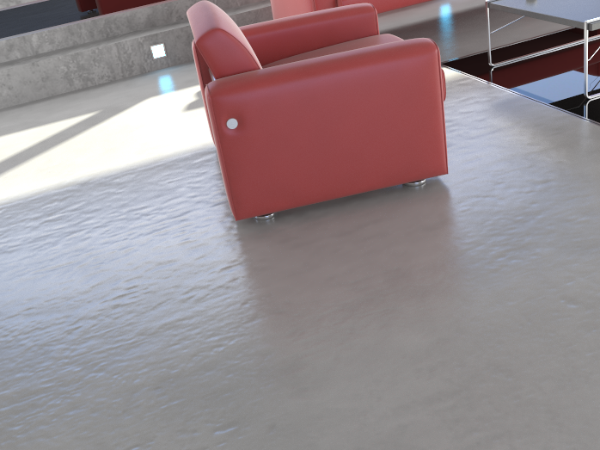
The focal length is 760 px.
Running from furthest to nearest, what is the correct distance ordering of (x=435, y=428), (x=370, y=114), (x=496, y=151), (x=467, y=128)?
1. (x=467, y=128)
2. (x=496, y=151)
3. (x=370, y=114)
4. (x=435, y=428)

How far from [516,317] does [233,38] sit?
1.67m

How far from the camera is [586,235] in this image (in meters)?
2.99

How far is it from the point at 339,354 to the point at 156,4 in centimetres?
483

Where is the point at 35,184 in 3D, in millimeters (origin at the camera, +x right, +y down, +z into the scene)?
(-1555, -237, 4424)

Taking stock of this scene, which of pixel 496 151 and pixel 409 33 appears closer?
pixel 496 151

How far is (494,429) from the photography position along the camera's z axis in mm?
2146

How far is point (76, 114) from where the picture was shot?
560cm

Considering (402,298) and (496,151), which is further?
(496,151)

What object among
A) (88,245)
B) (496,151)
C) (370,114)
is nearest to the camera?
(370,114)

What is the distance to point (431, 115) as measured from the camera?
11.2ft

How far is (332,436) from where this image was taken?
2.21 metres

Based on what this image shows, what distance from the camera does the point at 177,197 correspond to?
393 centimetres

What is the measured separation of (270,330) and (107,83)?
13.7 feet

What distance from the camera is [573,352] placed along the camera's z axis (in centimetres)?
239

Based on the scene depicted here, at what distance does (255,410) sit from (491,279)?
1021 millimetres

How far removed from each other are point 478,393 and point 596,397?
0.32 metres

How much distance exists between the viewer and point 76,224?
12.5ft

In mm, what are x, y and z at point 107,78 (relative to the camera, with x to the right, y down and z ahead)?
(-1622, -1228, 6322)

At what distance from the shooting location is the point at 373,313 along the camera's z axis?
2732 millimetres

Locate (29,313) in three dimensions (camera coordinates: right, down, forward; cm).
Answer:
(-111, 36, 310)

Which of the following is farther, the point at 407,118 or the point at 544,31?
the point at 544,31

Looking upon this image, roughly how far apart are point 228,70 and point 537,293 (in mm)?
1612
